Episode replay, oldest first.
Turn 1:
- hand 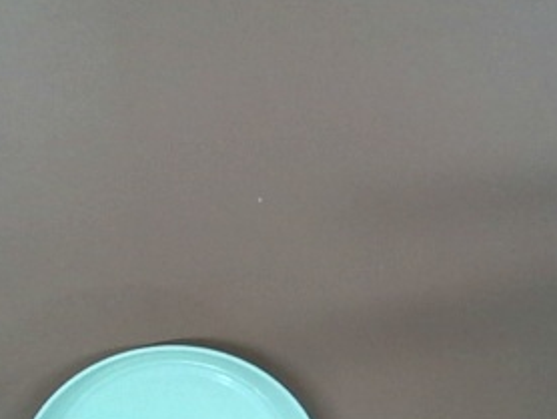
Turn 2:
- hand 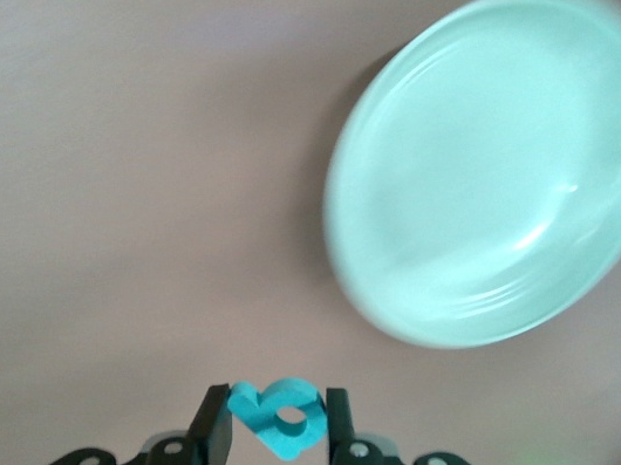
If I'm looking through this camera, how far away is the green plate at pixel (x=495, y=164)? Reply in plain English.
Roughly 26.7 centimetres from the viewpoint.
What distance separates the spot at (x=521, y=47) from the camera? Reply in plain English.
About 24.2 centimetres.
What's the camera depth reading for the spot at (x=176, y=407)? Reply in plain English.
That's 29.7 centimetres.
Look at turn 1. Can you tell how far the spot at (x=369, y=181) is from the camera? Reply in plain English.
About 48.6 centimetres.
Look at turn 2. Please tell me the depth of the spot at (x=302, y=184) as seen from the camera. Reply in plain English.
About 25.5 centimetres.
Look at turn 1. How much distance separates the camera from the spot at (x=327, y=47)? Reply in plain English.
Looks like 47.0 centimetres.
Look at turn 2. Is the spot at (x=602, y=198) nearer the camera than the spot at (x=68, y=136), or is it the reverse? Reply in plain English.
Going with the spot at (x=68, y=136).
